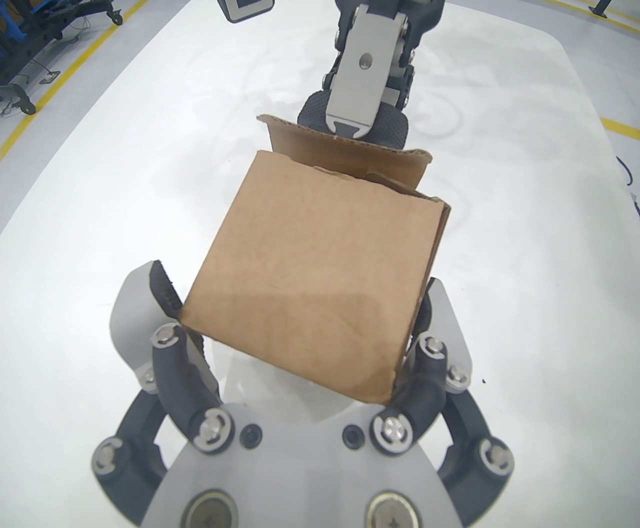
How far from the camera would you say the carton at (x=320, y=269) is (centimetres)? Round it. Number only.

9

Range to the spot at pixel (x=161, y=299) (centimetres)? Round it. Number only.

9

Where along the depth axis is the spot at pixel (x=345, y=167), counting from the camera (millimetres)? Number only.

110

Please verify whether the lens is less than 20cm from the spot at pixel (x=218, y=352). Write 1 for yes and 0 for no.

1

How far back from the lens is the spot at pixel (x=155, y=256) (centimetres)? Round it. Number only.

18

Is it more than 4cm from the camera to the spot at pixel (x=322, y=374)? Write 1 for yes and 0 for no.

1

